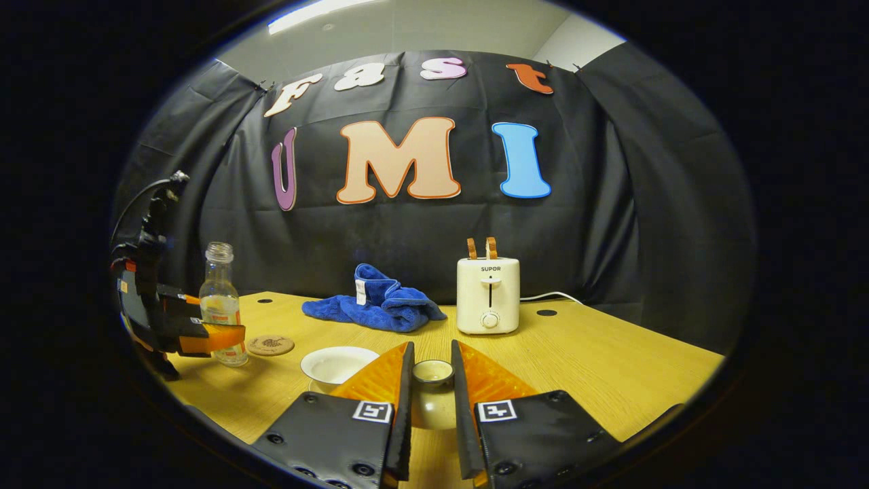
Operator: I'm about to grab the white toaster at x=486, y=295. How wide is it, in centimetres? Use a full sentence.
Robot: Measured across, the white toaster at x=486, y=295 comes to 12.2 centimetres.
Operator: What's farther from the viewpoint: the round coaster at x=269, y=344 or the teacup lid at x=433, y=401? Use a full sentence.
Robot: Of the round coaster at x=269, y=344 and the teacup lid at x=433, y=401, the one farther from the camera is the round coaster.
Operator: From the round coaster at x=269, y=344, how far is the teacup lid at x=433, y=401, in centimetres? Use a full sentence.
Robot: The actual distance between the round coaster at x=269, y=344 and the teacup lid at x=433, y=401 is close to 35.7 centimetres.
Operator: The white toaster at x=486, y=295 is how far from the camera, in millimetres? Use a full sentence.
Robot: From the viewpoint of this photo, the white toaster at x=486, y=295 is 388 millimetres away.
